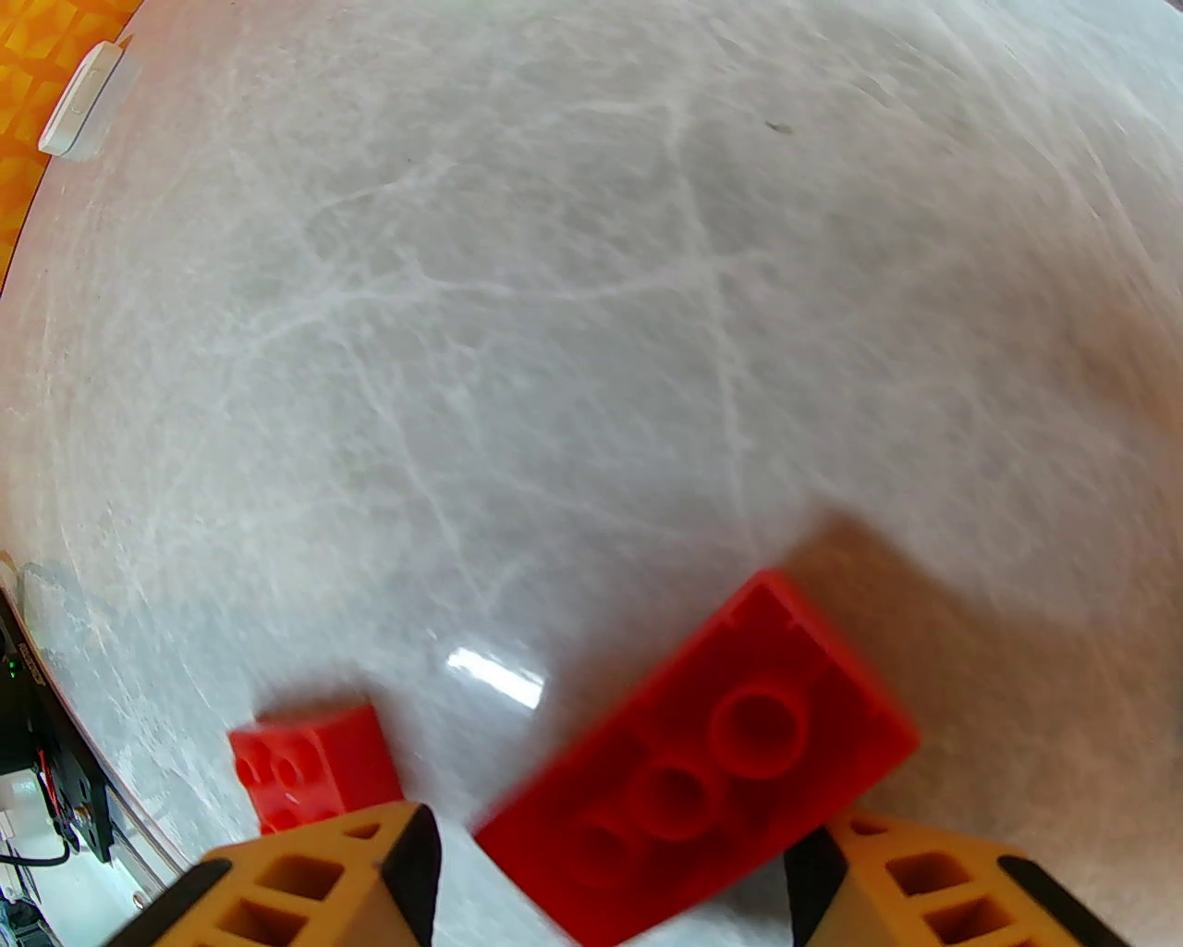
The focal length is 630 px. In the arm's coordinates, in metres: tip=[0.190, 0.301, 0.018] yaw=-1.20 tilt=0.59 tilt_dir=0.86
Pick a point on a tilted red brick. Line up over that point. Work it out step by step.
Tilted red brick: at (702, 768)
Where the gripper would land: (610, 816)
Error right in the picture ≈ 0.015 m
Error up in the picture ≈ 0.014 m
Picture right, in the arm's axes = (cos(yaw), sin(yaw)) = (cos(-1.20), sin(-1.20)) = (0.362, -0.932)
Picture up, in the arm's axes = (-sin(yaw), cos(yaw)) = (0.932, 0.362)
Move = error right × picture right + error up × picture up = 0.015 × (0.362, -0.932) + 0.014 × (0.932, 0.362) = (0.018, -0.009) m
Target = tip + move = (0.190, 0.301) + (0.018, -0.009) = (0.208, 0.292) m
Distance to move = √(0.018² + (-0.009)²) = 0.02012 m
Lined up before moving (within 0.02 m)? 0.02012 ≥ 0.02, so no
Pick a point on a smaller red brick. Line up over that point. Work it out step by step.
Smaller red brick: at (310, 768)
Where the gripper would land: (610, 816)
Error right in the picture ≈ -0.062 m
Error up in the picture ≈ -0.002 m
Picture right, in the arm's axes = (cos(yaw), sin(yaw)) = (cos(-1.20), sin(-1.20)) = (0.362, -0.932)
Picture up, in the arm's axes = (-sin(yaw), cos(yaw)) = (0.932, 0.362)
Move = error right × picture right + error up × picture up = -0.062 × (0.362, -0.932) + (-0.002) × (0.932, 0.362) = (-0.024, 0.057) m
Target = tip + move = (0.190, 0.301) + (-0.024, 0.057) = (0.166, 0.358) m
Distance to move = √((-0.024)² + 0.057²) = 0.062 m
Lined up before moving (within 0.02 m)? 0.062 ≥ 0.02, so no
